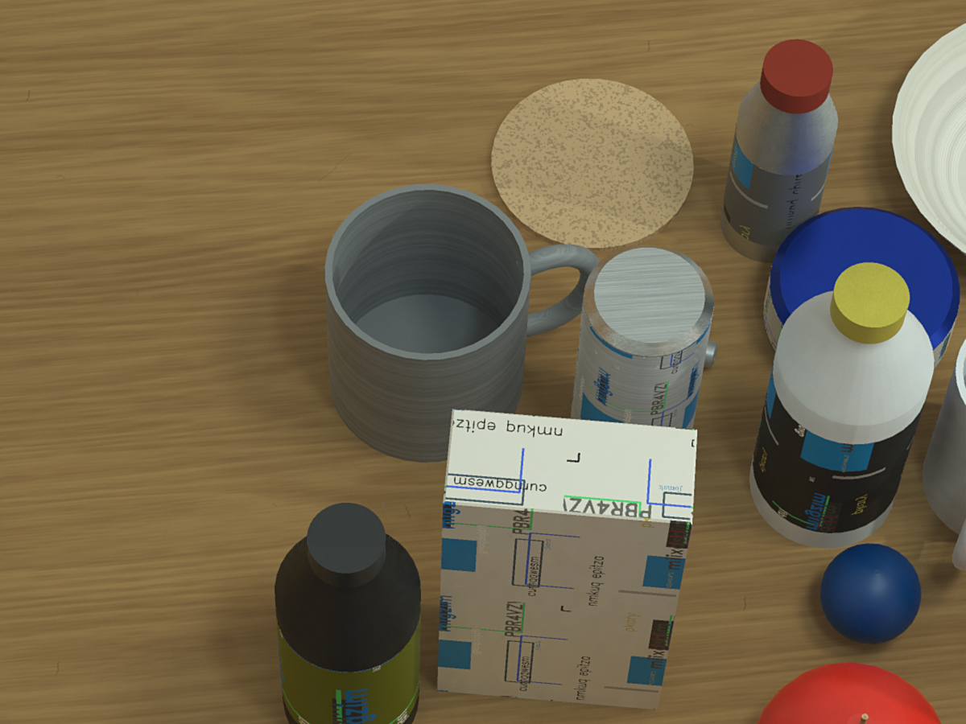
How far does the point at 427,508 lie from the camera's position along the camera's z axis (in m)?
1.345

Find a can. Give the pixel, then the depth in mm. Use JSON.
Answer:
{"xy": [642, 339], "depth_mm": 1235}

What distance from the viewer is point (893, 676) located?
124.4 cm

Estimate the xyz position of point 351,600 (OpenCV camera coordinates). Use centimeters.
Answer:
(-5.0, 9.2, 118.1)

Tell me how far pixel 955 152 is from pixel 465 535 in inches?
15.22

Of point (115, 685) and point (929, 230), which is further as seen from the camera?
point (929, 230)

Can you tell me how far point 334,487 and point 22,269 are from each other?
181 mm

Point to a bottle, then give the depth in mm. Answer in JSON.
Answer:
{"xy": [841, 410], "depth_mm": 1240}

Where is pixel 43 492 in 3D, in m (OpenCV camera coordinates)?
(-0.192, 0.057, 1.344)

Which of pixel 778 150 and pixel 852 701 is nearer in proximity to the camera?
pixel 852 701

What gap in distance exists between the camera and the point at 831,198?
143.0 centimetres

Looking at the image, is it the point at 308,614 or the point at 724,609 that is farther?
the point at 724,609

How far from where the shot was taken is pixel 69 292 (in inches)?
54.91

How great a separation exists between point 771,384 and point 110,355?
0.305m

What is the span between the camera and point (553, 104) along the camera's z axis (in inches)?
56.98

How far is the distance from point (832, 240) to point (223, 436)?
0.286 metres

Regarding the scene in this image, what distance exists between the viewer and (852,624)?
4.236 feet

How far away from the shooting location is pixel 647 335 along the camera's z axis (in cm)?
123.6

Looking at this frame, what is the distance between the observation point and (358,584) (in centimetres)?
117.2
